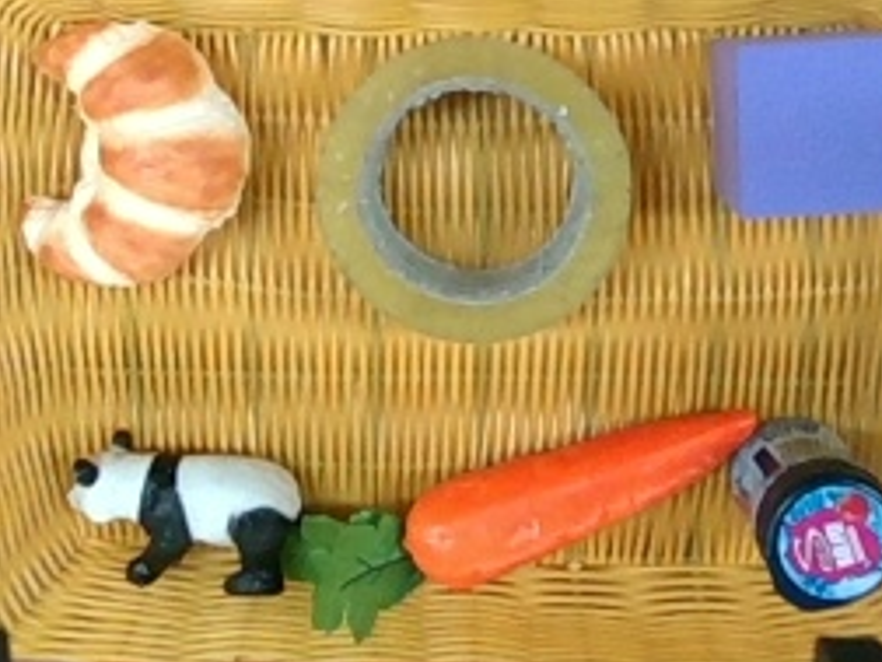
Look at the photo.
The true width of the tape at [460, 302] is 11.0 centimeters.
